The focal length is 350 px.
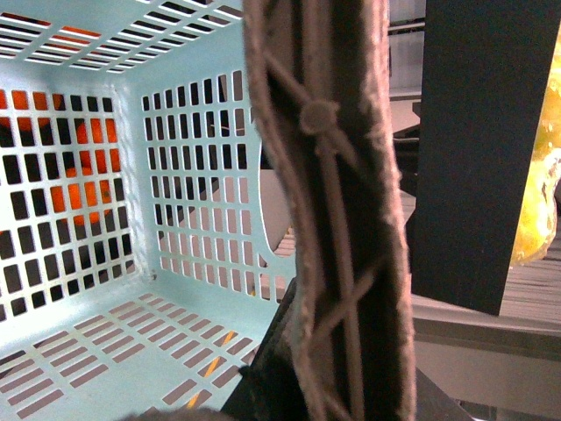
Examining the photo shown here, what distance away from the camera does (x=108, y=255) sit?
325 millimetres

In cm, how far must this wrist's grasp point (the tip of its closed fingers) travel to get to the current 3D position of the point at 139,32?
21.6

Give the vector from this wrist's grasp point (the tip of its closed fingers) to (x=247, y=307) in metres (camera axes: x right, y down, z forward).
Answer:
(-0.037, 0.059, 0.204)

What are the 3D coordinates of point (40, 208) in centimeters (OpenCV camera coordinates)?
(-19.1, -0.5, 27.7)

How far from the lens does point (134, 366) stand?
25.7 centimetres

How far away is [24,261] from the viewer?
0.27 metres

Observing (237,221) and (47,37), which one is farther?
(237,221)

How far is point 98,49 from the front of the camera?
24.8cm

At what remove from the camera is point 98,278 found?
32.3cm

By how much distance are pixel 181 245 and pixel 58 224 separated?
0.10m

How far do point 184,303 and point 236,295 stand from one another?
6.1cm

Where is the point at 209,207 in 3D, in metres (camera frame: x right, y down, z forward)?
(-0.061, -0.007, 0.302)

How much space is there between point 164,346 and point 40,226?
13.9 cm

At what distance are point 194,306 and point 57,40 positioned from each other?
0.770 ft

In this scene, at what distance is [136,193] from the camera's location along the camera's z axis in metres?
0.34

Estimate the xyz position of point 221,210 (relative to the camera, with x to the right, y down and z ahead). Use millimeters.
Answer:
(-51, -4, 305)

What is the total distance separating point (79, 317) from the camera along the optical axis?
307 millimetres

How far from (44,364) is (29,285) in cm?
6.3

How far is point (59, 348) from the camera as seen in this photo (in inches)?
10.69

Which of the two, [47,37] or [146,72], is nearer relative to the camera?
[47,37]

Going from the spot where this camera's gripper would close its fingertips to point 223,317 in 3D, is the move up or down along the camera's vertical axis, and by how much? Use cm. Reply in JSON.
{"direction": "down", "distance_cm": 7.1}

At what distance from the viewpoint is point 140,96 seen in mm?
315

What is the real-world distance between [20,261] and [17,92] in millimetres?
127
